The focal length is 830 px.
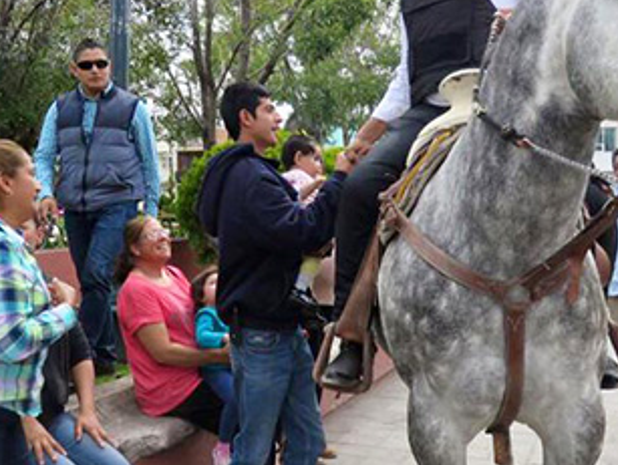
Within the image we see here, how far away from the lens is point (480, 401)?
2931 mm

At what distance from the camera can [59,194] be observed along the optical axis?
5.58 metres

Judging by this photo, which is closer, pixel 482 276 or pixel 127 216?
pixel 482 276

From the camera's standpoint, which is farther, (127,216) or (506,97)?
(127,216)

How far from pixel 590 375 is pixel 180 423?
2.32 meters

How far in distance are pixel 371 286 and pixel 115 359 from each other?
324 cm

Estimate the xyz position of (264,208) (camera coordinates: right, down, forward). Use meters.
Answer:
(-0.19, -0.10, 3.47)

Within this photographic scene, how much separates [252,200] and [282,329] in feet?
2.01

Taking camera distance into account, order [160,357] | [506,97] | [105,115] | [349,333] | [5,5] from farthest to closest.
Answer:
[5,5] → [105,115] → [160,357] → [349,333] → [506,97]

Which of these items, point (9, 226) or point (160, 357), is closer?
point (9, 226)

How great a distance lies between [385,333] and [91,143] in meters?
2.97

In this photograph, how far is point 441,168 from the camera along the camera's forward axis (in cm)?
313

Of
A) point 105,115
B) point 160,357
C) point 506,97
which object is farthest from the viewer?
point 105,115

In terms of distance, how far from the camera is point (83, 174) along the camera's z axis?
18.0 ft

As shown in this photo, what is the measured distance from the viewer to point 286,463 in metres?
3.92

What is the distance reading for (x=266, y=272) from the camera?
3.64 meters

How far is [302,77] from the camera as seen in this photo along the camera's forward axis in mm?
25565

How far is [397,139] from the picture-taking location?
3.65 metres

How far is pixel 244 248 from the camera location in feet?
11.9

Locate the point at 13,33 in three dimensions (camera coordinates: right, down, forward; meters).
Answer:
(-5.63, -3.79, 15.30)

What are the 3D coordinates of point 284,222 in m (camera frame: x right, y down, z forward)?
(-0.10, -0.04, 3.42)

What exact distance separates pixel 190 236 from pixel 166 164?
872 inches

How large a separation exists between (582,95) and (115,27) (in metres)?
3.99
